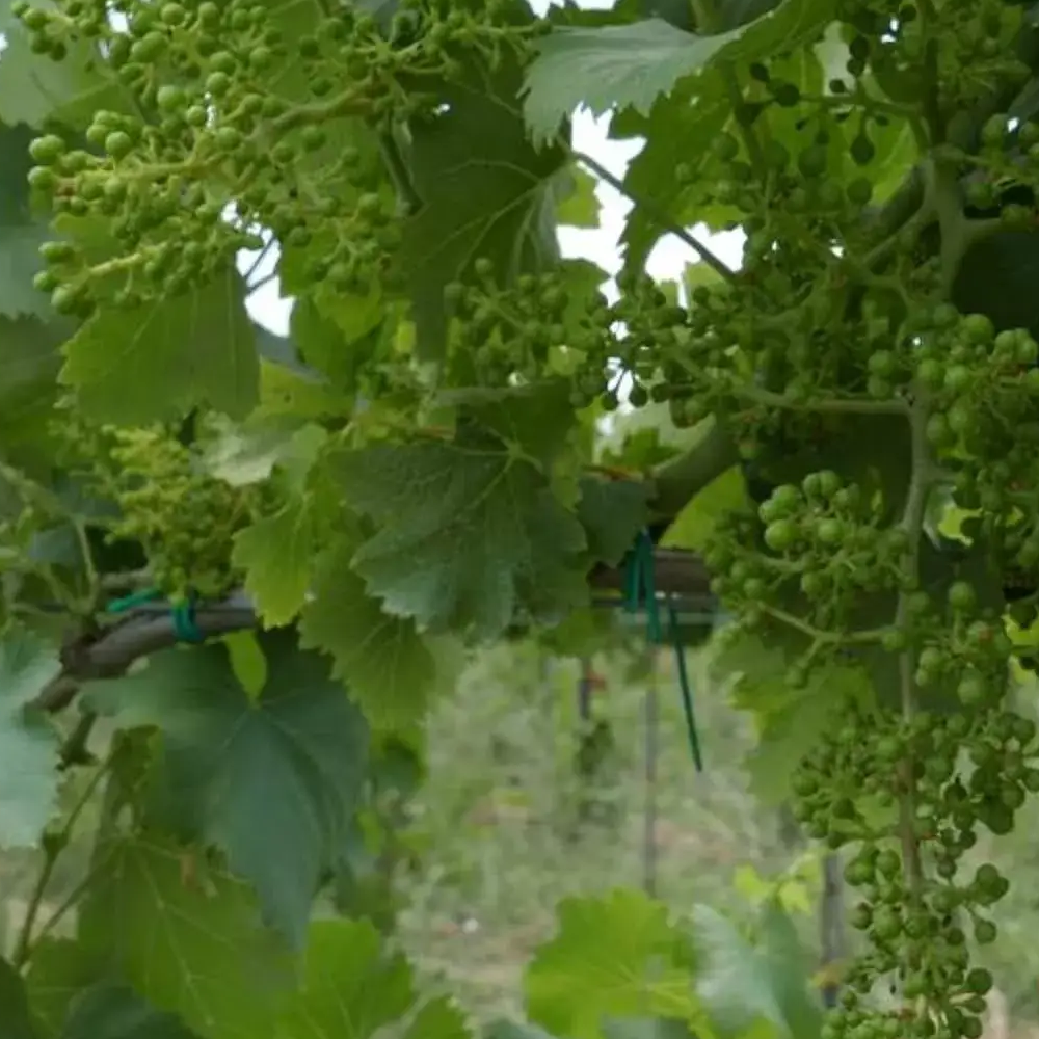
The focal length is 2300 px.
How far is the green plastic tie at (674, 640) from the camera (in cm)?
116.1
